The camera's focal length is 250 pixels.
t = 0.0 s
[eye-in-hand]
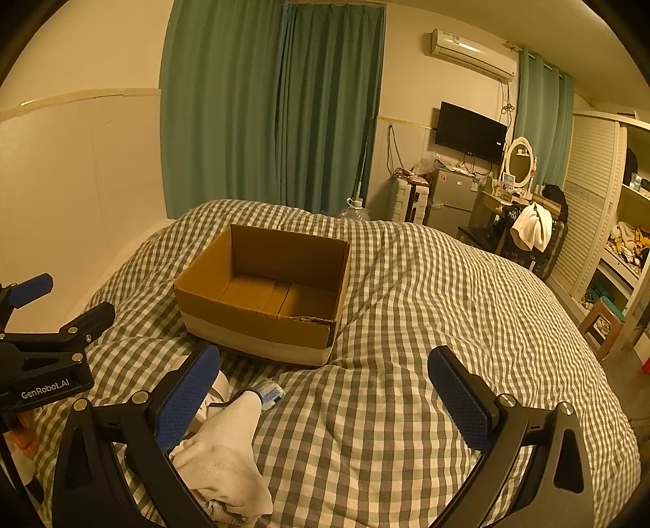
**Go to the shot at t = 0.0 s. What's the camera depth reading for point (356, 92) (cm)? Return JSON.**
{"answer_cm": 188.5}

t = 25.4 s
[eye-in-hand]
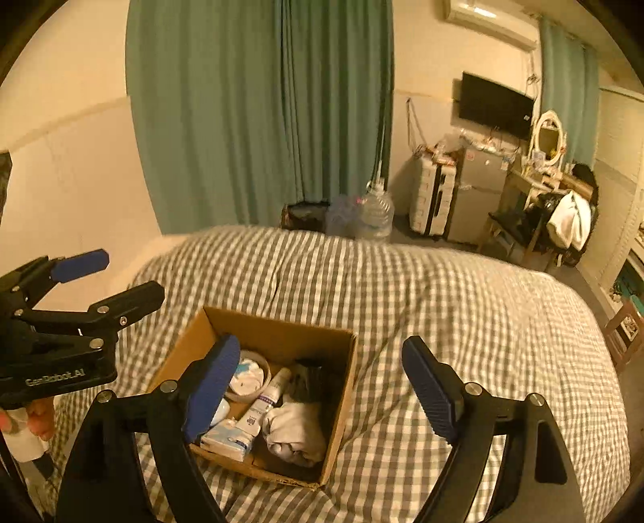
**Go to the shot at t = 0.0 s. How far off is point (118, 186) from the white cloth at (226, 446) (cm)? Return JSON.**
{"answer_cm": 86.4}

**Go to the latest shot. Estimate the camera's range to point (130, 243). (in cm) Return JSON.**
{"answer_cm": 66.2}

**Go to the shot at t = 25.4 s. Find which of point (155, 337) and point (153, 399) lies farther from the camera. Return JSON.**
{"answer": "point (155, 337)"}

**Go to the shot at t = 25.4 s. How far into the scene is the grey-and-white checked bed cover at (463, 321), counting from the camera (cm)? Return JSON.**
{"answer_cm": 33.3}

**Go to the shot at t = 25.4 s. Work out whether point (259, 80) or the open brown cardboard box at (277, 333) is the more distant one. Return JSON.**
{"answer": "point (259, 80)"}

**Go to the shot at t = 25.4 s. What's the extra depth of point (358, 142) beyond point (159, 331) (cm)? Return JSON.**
{"answer_cm": 164.2}

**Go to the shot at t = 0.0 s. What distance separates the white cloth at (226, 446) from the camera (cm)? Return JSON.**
{"answer_cm": 14.4}

